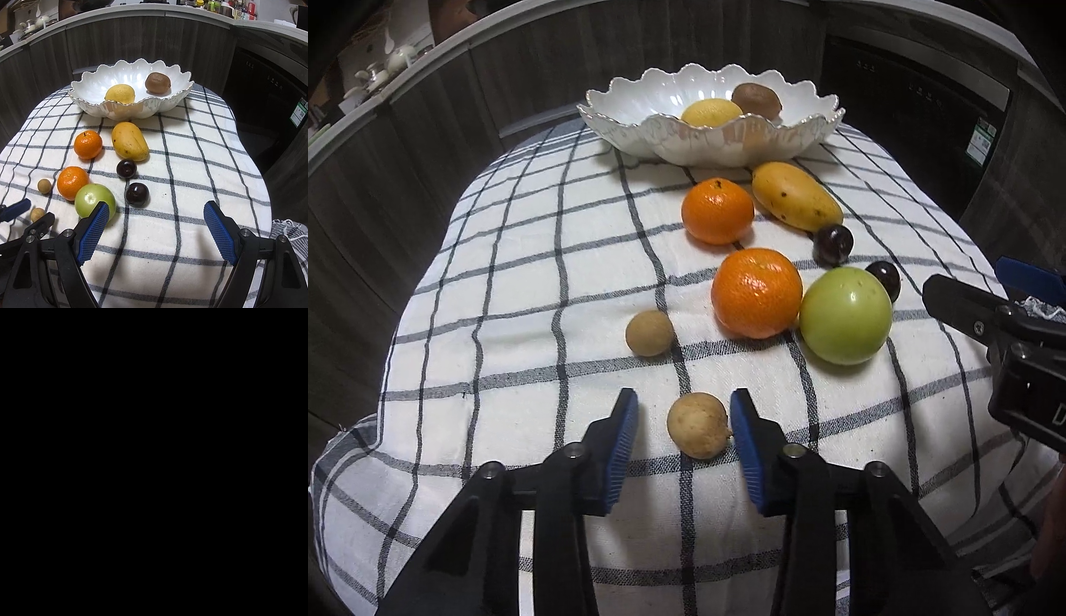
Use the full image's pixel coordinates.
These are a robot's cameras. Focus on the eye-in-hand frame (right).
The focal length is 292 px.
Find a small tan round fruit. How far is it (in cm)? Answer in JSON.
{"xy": [697, 426], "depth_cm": 10.1}
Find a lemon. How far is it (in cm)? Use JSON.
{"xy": [711, 113], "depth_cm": 20.9}
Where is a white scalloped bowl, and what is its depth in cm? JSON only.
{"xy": [711, 141], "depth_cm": 18.5}
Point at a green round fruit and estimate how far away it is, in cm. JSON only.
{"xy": [846, 314], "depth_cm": 10.9}
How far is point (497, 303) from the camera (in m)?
0.17
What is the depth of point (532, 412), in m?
0.13
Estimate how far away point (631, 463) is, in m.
0.12
